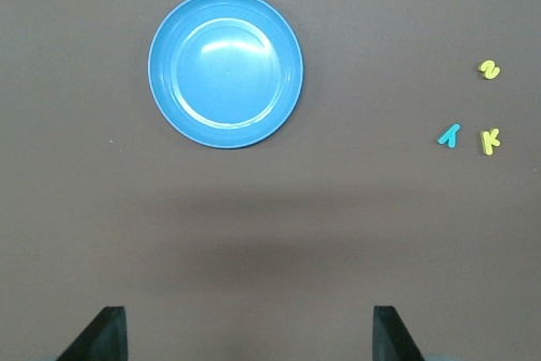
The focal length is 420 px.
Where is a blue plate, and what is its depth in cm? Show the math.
Pixel: (225, 52)
Opposite edges: (149, 69), (302, 69)
Size in pixels = 302 - 149 = 153 px
True size ≈ 19.6 cm
Distance from the camera = focal length * true size / size in pixels = 420 * 19.6 / 153 = 53.8 cm
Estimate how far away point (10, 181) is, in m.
0.577
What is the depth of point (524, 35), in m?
0.547
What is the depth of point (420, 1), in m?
0.541
